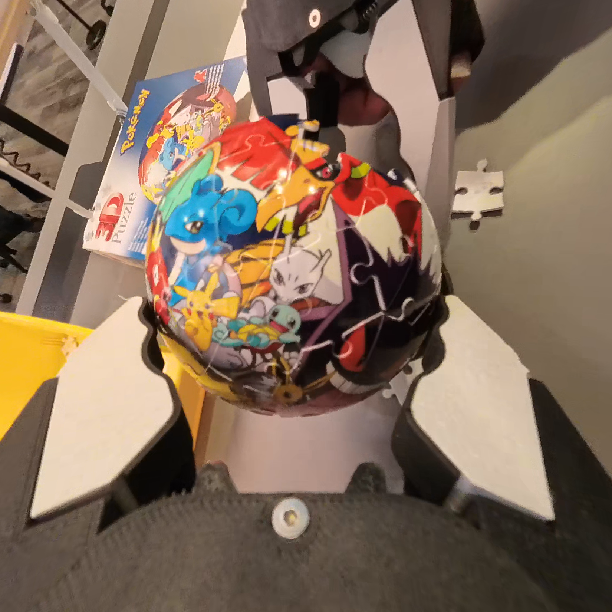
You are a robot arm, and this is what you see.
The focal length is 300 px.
- What's the range from the camera to the spot at pixel x=101, y=105?
- 482 mm
- Looking at this photo, is the spot at pixel x=129, y=304 farther from the camera than the spot at pixel x=112, y=213?
- no
- Checking: how far is the spot at pixel x=276, y=42 from my camera right now?
- 152 mm
- Checking: how far is the spot at pixel x=137, y=79 from my camera right now?
- 440 mm
- depth check: the spot at pixel x=525, y=260 beyond the spot at pixel x=153, y=386?
- yes
- How distant is the spot at pixel x=129, y=304 from the spot at pixel x=276, y=42?
- 148 mm
- Distance of the spot at pixel x=153, y=386 relative to the spot at pixel x=101, y=105?
- 616 mm
